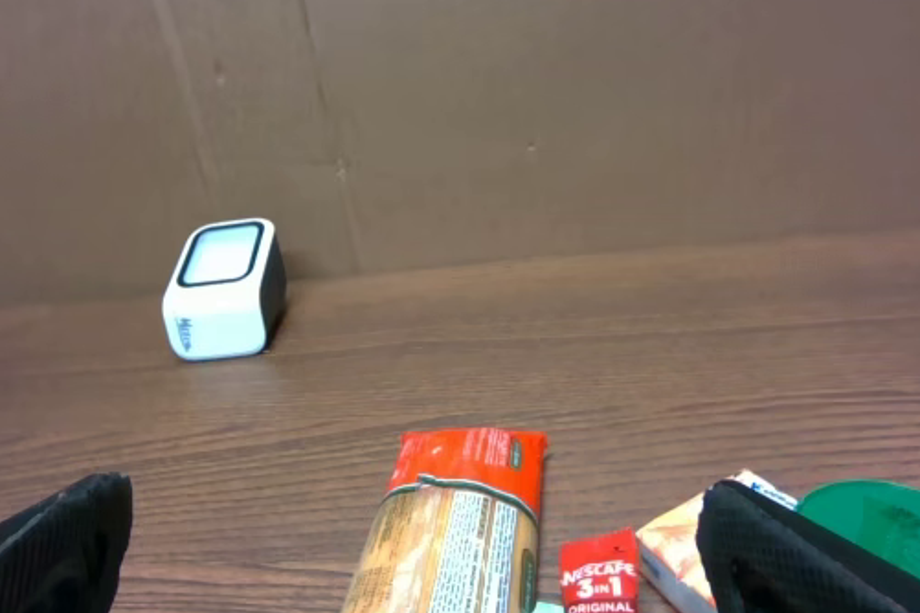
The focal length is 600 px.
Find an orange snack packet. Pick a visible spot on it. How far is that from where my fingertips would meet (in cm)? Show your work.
Where the fingertips would meet: at (415, 508), depth ≈ 9.5 cm
Orange snack packet: at (448, 557), depth ≈ 25.9 cm
Ahead = object depth − fingertip depth = 25.9 − 9.5 = 16.4 cm
Right of the fingertips ≈ 1.4 cm
Down from the fingertips ≈ 8.2 cm
Straight-line distance = √(ahead² + right² + down²) = √(16.4² + 1.4² + 8.2²) = 18.4 cm
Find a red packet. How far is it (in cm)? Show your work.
Location: (599, 558)
Edges: (562, 575), (636, 575)
Size in the image = 636 − 562 = 74 px
True size ≈ 3.0 cm
Depth = focal length × true size ÷ size in the image = 600 × 3.0 ÷ 74 = 24.3 cm
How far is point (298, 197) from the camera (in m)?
0.629
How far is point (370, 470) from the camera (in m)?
0.370
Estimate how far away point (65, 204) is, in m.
0.673
